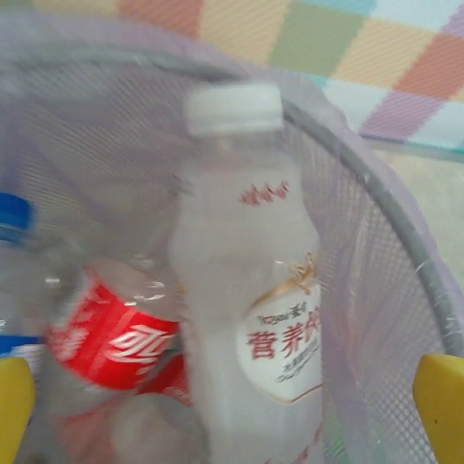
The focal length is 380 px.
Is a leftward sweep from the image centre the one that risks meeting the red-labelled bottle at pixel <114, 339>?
Yes.

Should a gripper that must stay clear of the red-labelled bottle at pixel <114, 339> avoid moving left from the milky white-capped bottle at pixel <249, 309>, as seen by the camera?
Yes.

